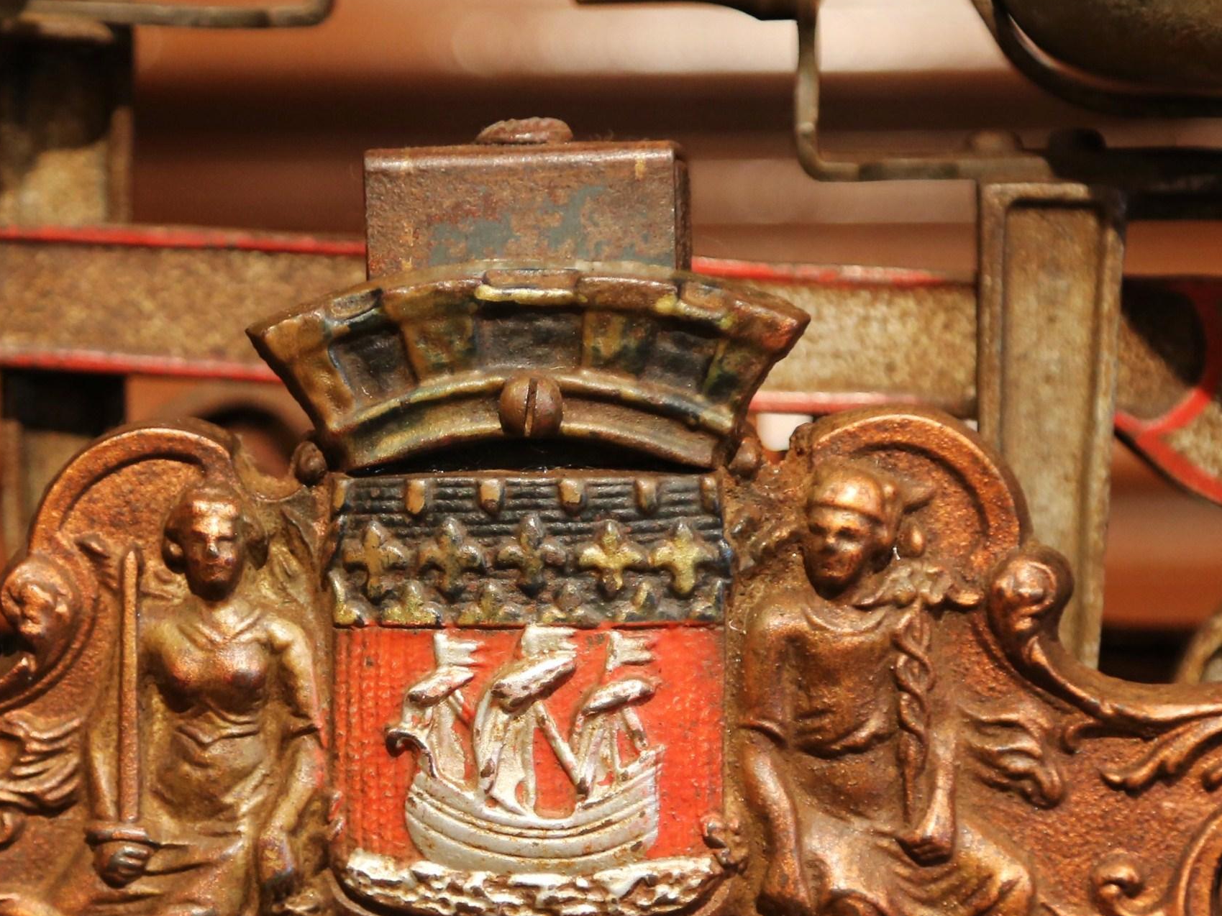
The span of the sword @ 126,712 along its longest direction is 1.3 in.
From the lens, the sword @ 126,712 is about 18.2 in away.
